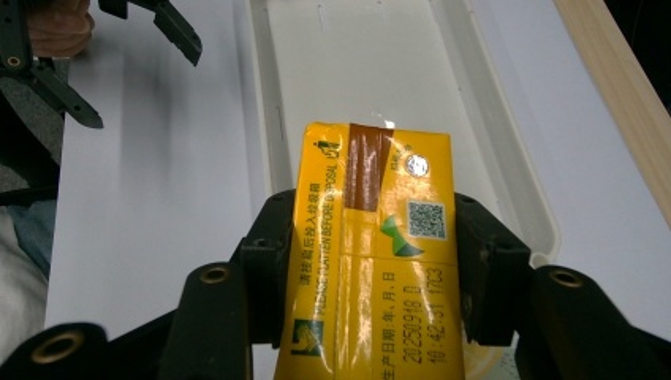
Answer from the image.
(1) how far is the yellow drink carton seen at (372,238) from the point at (190,231) in real life
[m]
Solution: 0.224 metres
(2) how far is the point at (257,208) from the point at (146,296) in real life
[m]
Solution: 0.102 metres
(3) how far is the point at (638,98) from the point at (385,157) in real life
[m]
Solution: 0.410 metres
(4) how far is the point at (407,49) from the point at (272,40) in real life
[m]
Solution: 0.136 metres
